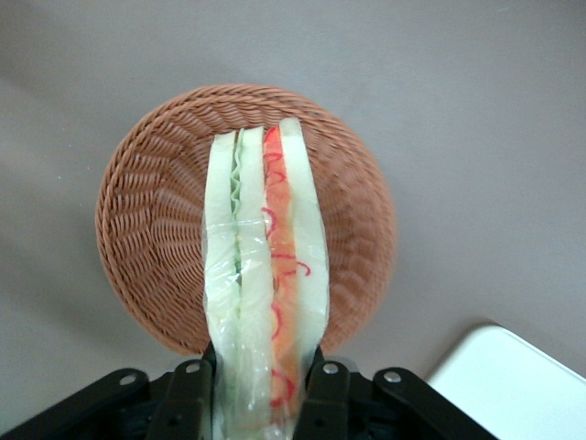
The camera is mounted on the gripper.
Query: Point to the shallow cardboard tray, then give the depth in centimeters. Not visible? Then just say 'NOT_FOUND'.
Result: NOT_FOUND
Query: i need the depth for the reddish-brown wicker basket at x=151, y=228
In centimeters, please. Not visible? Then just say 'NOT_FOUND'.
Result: 39.1 cm.
